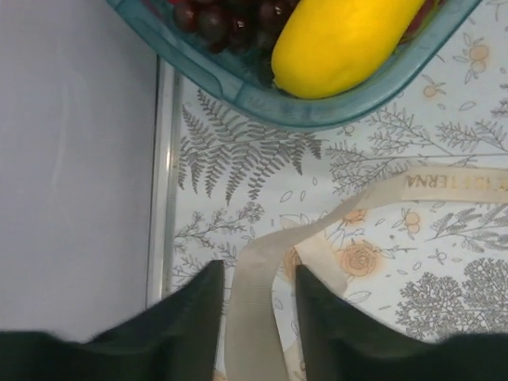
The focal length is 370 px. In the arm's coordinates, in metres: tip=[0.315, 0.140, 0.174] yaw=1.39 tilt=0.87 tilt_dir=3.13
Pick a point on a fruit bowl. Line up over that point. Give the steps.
Fruit bowl: pixel (226, 74)
Going straight down, the gripper lands at: (296, 243)
Gap right in the picture ≈ -0.035 m
Gap up in the picture ≈ 0.108 m
Picture right, in the arm's axes = (cos(yaw), sin(yaw)) = (cos(1.39), sin(1.39)) = (0.180, 0.984)
Picture up, in the arm's axes = (-sin(yaw), cos(yaw)) = (-0.984, 0.180)
Move = gap right · picture right + gap up · picture up = -0.035 · (0.180, 0.984) + 0.108 · (-0.984, 0.180) = (-0.113, -0.015) m
Target = tip + move = (0.315, 0.140) + (-0.113, -0.015) = (0.202, 0.125) m
Distance to move = √((-0.113)² + (-0.015)²) = 0.114 m
Already lined up (within 0.02 m)? 0.114 ≥ 0.02, so no
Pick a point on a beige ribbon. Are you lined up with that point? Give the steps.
Beige ribbon: pixel (260, 373)
Going straight down, the gripper lands at: (296, 243)
Gap right in the picture ≈ -0.002 m
Gap up in the picture ≈ -0.049 m
Picture right, in the arm's axes = (cos(yaw), sin(yaw)) = (cos(1.39), sin(1.39)) = (0.180, 0.984)
Picture up, in the arm's axes = (-sin(yaw), cos(yaw)) = (-0.984, 0.180)
Move = gap right · picture right + gap up · picture up = -0.002 · (0.180, 0.984) + (-0.049) · (-0.984, 0.180) = (0.048, -0.011) m
Target = tip + move = (0.315, 0.140) + (0.048, -0.011) = (0.363, 0.129) m
Distance to move = √(0.048² + (-0.011)²) = 0.049 m
Lined up (within 0.02 m)? 0.049 ≥ 0.02, so no
